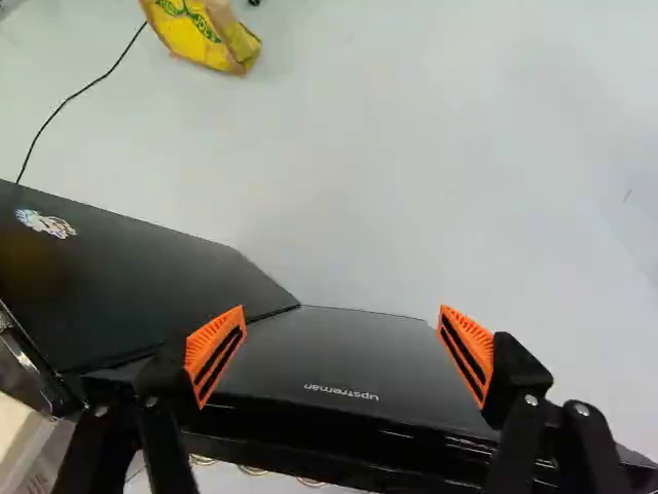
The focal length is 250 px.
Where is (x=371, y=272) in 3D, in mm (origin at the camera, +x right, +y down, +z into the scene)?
(128, 51, 971)

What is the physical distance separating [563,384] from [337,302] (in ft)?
2.80

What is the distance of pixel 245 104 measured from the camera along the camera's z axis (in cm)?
112.1

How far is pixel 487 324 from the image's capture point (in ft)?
2.96

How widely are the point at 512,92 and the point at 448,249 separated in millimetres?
720

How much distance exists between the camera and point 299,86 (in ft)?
3.60

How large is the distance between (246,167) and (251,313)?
78.6cm

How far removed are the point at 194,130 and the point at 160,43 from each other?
0.58 metres

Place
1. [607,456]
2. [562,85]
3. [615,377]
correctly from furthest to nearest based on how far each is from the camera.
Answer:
1. [562,85]
2. [615,377]
3. [607,456]

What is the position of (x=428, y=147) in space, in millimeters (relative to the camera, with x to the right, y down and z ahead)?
(366, -460, 1005)

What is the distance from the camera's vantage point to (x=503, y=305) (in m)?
0.91

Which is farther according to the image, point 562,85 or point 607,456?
point 562,85

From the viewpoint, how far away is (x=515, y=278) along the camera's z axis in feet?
2.99

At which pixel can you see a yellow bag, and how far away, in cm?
[200,35], 100.9 cm

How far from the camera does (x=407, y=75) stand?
1.05m

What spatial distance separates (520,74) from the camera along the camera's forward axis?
1.00 m

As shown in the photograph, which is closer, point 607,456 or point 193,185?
point 607,456

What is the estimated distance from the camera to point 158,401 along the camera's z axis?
0.10m
